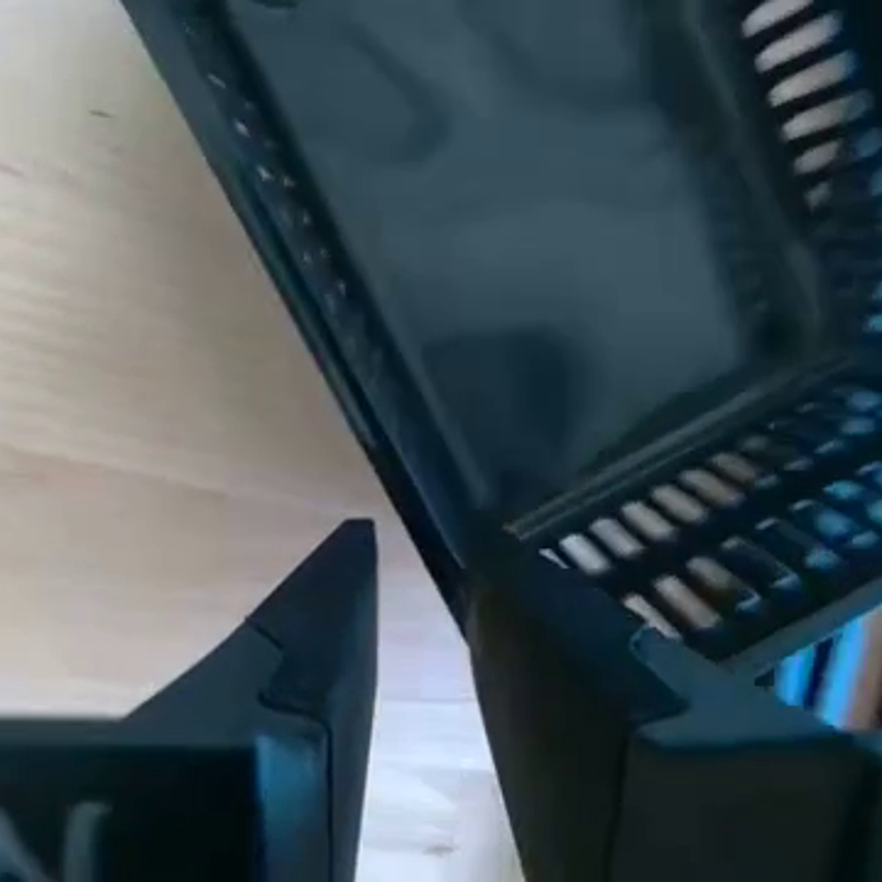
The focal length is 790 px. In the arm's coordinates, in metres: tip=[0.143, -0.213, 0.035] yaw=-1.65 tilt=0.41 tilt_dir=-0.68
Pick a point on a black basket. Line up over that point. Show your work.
Black basket: pixel (689, 243)
Spot straight below the gripper: (332, 523)
Error right in the picture ≈ 0.074 m
Error up in the picture ≈ 0.058 m
Picture right, in the arm's axes = (cos(yaw), sin(yaw)) = (cos(-1.65), sin(-1.65)) = (-0.079, -0.997)
Picture up, in the arm's axes = (-sin(yaw), cos(yaw)) = (0.997, -0.079)
Move = error right · picture right + error up · picture up = 0.074 · (-0.079, -0.997) + 0.058 · (0.997, -0.079) = (0.052, -0.078) m
Goal = tip + move = (0.143, -0.213) + (0.052, -0.078) = (0.195, -0.291) m
Distance to move = √(0.052² + (-0.078)²) = 0.094 m
Lined up before the move (within 0.02 m)? 0.094 ≥ 0.02, so no
